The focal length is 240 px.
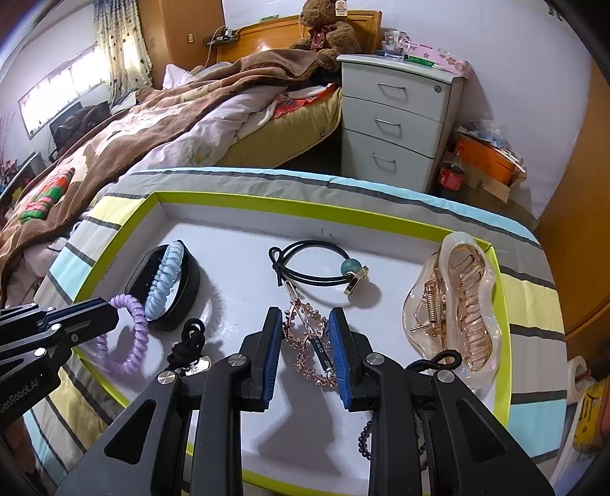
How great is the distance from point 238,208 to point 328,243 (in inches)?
2.81

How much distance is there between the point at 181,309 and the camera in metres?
0.13

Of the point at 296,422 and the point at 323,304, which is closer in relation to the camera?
the point at 296,422

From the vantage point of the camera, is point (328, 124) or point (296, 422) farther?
point (328, 124)

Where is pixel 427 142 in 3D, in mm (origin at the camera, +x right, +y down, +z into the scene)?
(416, -384, 641)

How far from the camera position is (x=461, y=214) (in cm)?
18.2

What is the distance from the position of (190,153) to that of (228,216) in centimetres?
41.3

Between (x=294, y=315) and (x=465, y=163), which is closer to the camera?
(x=294, y=315)

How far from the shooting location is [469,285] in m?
0.10

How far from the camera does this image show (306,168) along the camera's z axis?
1089 millimetres

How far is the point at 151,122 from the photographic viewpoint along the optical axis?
669 mm

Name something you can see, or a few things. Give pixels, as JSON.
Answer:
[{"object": "dark bead bracelet", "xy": [365, 439]}, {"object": "rose-gold chain", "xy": [305, 338]}]

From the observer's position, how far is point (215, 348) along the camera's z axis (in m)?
0.12

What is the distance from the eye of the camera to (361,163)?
0.89 m

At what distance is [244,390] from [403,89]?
32.69 inches

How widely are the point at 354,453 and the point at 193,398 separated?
0.09 m

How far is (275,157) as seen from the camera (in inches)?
28.26

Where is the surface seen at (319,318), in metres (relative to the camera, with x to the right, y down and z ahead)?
(0.009, 0.035, 0.130)
